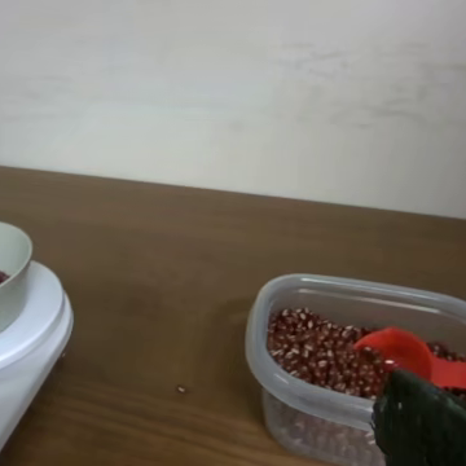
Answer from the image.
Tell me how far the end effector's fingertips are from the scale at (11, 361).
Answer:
It's 23.2 cm.
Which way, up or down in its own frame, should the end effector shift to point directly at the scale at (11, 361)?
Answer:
You'd move down.
